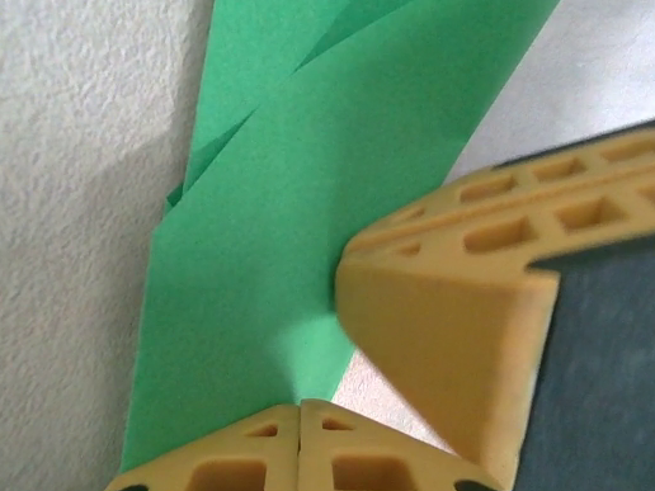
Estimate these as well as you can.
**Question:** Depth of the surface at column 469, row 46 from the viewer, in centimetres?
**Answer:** 10.0 centimetres.

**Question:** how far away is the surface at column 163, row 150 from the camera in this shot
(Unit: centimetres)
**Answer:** 6.5 centimetres.

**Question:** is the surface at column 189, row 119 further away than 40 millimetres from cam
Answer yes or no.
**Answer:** Yes.

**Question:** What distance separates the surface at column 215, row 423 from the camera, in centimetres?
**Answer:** 7.8 centimetres.

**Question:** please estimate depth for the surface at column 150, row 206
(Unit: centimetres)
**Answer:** 6.6 centimetres.

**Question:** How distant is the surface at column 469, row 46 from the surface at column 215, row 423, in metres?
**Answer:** 0.085 metres.

